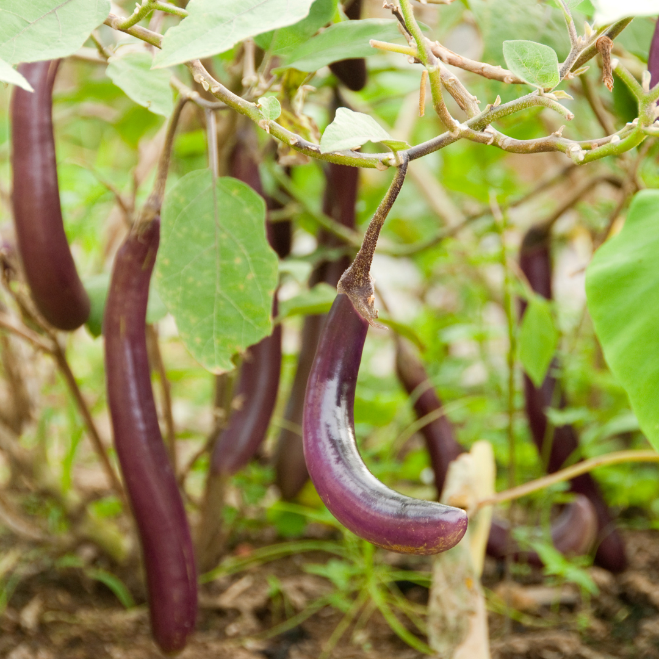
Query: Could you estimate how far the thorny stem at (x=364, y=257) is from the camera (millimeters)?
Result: 471 millimeters
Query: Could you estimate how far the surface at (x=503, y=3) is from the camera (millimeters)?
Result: 630 millimeters
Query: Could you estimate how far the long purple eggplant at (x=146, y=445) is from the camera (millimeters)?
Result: 617 millimeters
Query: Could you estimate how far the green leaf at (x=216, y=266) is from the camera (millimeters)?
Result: 571 millimeters
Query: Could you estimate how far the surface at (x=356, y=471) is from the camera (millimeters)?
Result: 461 millimeters
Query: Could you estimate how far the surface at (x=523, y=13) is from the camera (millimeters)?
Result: 631 millimeters
